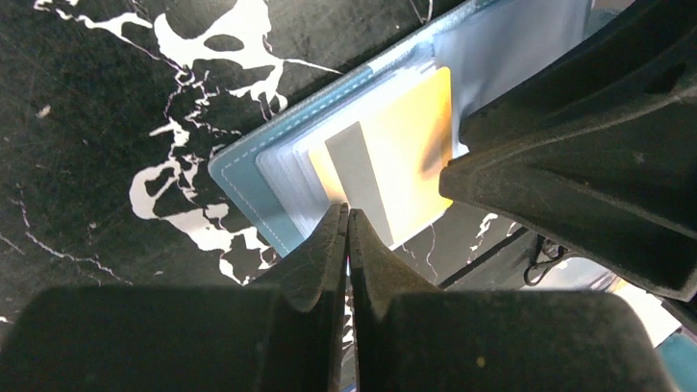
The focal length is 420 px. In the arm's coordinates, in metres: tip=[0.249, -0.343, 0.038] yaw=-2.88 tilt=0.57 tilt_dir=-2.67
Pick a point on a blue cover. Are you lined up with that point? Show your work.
Blue cover: at (497, 38)
Spot straight below the gripper: (322, 184)
Error right in the picture ≈ 0.072 m
Error up in the picture ≈ 0.044 m
Picture right, in the arm's axes = (cos(yaw), sin(yaw)) = (cos(-2.88), sin(-2.88)) = (-0.966, -0.259)
Picture up, in the arm's axes = (-sin(yaw), cos(yaw)) = (0.259, -0.966)
Move = error right × picture right + error up × picture up = 0.072 × (-0.966, -0.259) + 0.044 × (0.259, -0.966) = (-0.058, -0.061) m
Target = tip + move = (0.249, -0.343) + (-0.058, -0.061) = (0.191, -0.404) m
Distance to move = √((-0.058)² + (-0.061)²) = 0.084 m
Lined up (within 0.02 m)? 0.084 ≥ 0.02, so no
